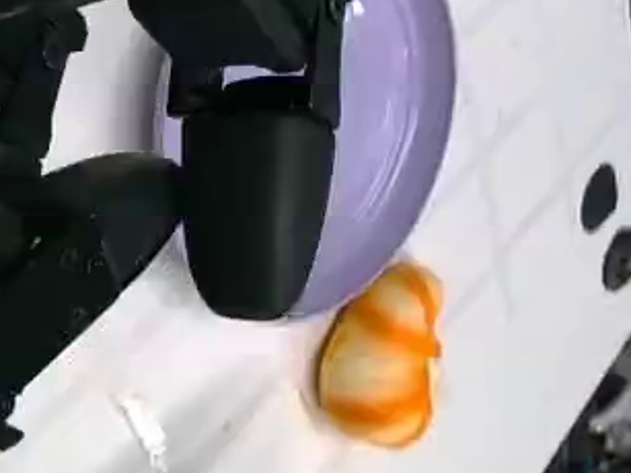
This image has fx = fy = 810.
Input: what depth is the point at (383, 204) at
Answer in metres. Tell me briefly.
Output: Roughly 0.451 metres.
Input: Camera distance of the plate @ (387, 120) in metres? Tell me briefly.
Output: 0.442 metres, roughly.
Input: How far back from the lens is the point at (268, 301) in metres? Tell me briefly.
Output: 0.137 metres or so.
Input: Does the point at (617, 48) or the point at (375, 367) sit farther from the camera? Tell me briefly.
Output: The more distant is the point at (617, 48).
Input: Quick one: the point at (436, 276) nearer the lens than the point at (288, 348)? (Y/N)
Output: N
